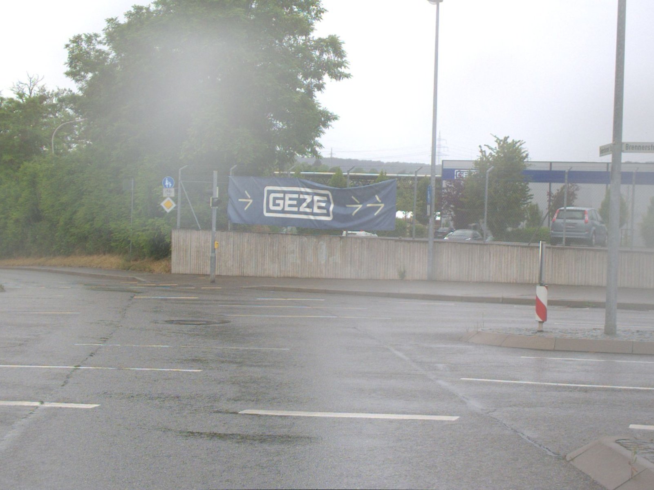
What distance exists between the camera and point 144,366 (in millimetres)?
15732

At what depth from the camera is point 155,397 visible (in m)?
12.9

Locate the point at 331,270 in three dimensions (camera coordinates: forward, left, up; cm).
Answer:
(4239, -14, -78)

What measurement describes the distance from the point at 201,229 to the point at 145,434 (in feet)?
118

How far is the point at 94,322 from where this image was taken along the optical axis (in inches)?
900

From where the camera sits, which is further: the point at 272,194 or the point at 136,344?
the point at 272,194

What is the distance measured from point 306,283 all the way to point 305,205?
21.0 feet

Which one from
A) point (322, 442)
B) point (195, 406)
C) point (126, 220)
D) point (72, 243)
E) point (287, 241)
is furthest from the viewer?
point (72, 243)

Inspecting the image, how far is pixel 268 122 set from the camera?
5064cm

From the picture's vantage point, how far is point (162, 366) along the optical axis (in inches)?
620

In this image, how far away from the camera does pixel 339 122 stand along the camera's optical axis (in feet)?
160

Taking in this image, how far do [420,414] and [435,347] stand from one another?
6.77m

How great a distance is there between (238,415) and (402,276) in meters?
29.1

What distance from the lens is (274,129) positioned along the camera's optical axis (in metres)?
50.6

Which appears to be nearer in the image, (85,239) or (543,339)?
(543,339)

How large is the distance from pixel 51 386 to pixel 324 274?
29193mm

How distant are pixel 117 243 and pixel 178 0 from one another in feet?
54.6

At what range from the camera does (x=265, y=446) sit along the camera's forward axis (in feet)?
32.0

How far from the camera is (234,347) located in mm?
18351

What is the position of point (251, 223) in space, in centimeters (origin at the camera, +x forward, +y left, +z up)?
(4940, 267, 74)

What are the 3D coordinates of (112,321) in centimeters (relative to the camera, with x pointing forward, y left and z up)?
(2286, 350, -125)

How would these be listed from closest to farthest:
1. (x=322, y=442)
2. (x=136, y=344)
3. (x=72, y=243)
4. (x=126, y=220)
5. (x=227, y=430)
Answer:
(x=322, y=442) < (x=227, y=430) < (x=136, y=344) < (x=126, y=220) < (x=72, y=243)

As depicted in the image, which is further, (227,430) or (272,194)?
(272,194)
